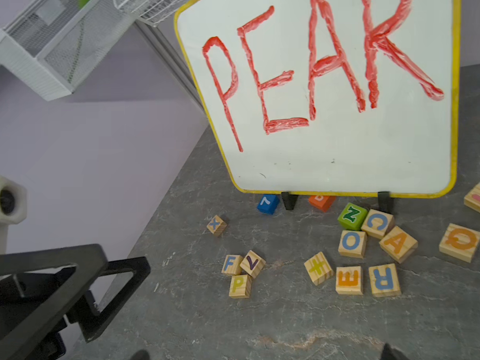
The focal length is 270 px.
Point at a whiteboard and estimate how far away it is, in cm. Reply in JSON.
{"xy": [366, 138], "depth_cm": 32.2}
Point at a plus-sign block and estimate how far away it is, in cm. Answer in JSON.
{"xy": [316, 265], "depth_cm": 35.4}
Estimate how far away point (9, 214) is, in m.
0.19
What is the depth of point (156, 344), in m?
0.45
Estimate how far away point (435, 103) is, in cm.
26.6
